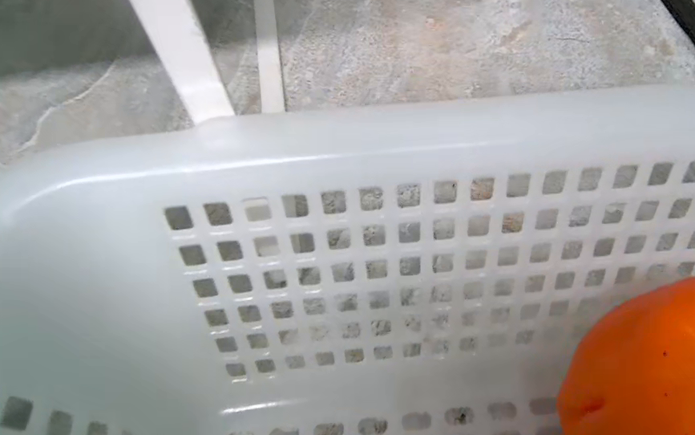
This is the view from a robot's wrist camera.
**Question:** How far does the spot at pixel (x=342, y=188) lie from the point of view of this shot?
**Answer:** 14.5 cm

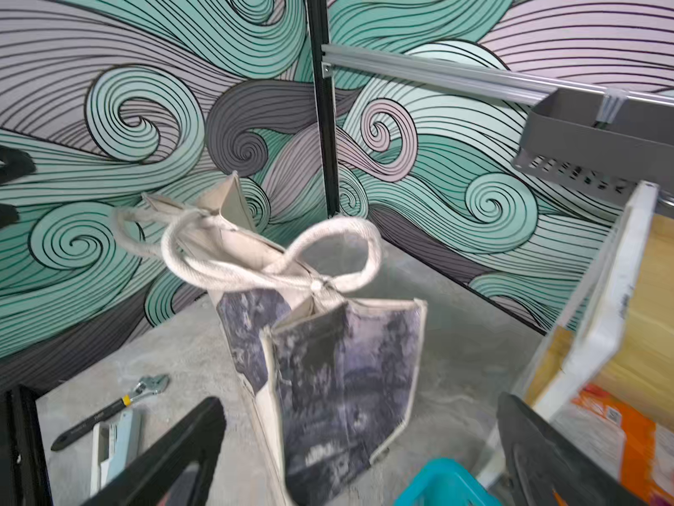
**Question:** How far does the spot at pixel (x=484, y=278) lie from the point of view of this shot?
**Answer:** 61.6 cm

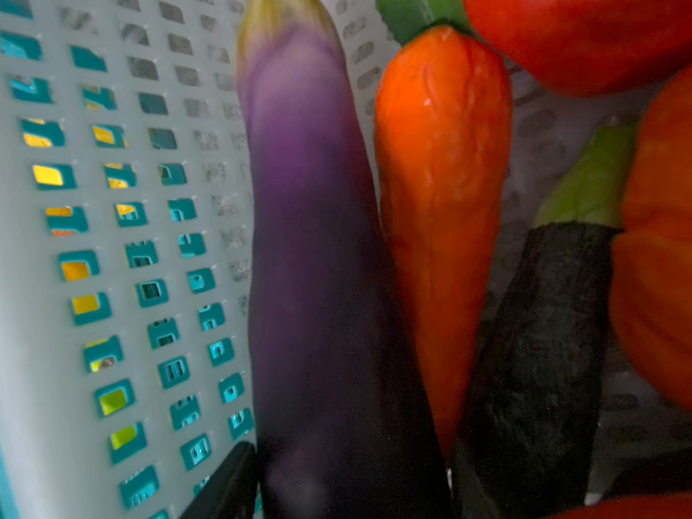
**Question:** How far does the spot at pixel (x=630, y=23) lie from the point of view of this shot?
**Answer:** 6.1 cm

